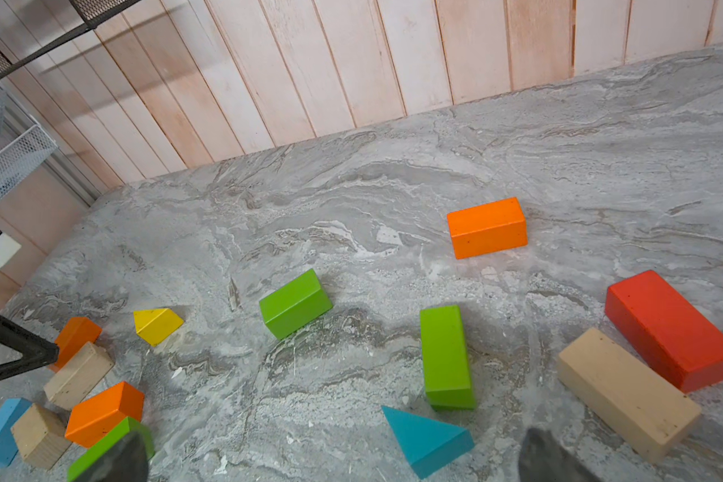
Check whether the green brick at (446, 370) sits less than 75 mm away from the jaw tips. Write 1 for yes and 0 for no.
0
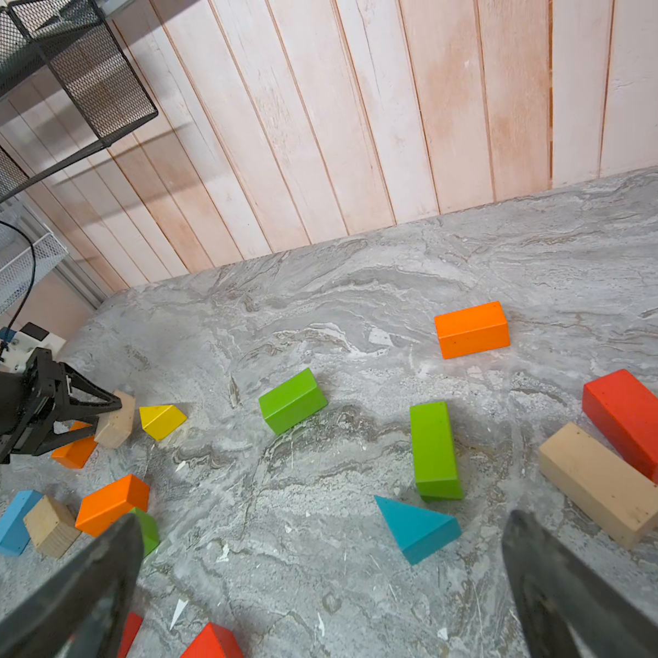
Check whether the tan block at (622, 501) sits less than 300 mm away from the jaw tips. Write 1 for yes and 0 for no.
1
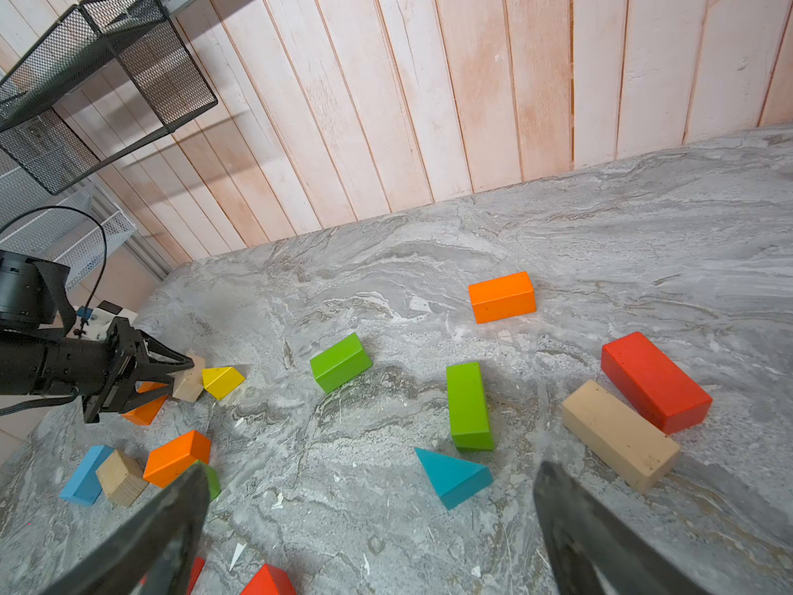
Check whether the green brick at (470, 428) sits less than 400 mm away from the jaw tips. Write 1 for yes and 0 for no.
1
